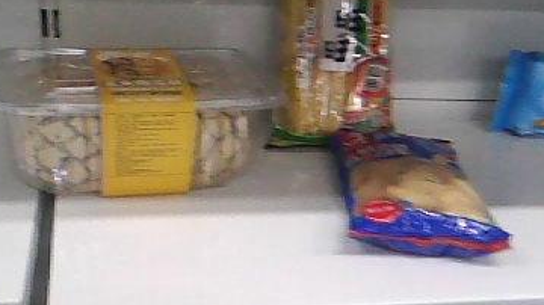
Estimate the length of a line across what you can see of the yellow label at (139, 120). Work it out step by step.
Physical size ~ 6.9 cm
Opposite edges: (101, 124), (194, 116)
Size in the image = sqrt((194 - 101)**2 + (124 - 116)**2) = 93 px
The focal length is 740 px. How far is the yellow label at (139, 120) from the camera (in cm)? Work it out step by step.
Distance = focal length * physical size / size in the image = 740 * 6.9 / 93 = 54.9 cm
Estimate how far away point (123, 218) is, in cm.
56.3
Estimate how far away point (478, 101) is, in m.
0.828
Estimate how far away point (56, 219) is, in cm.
55.4
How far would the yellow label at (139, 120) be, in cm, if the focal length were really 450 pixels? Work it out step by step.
Distance = focal length * physical size / size in the image = 450 * 6.9 / 93 = 33.4 cm
